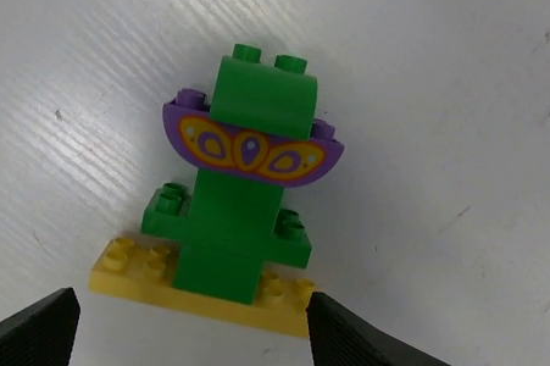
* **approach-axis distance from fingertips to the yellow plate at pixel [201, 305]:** 1.8 centimetres
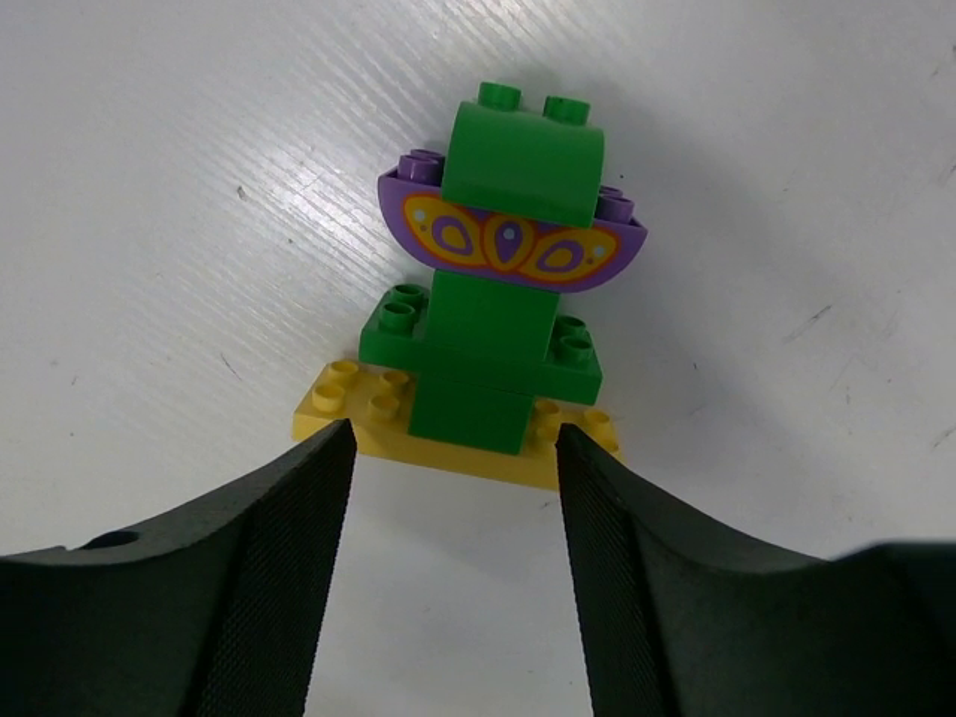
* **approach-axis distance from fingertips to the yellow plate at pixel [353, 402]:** 1.7 centimetres
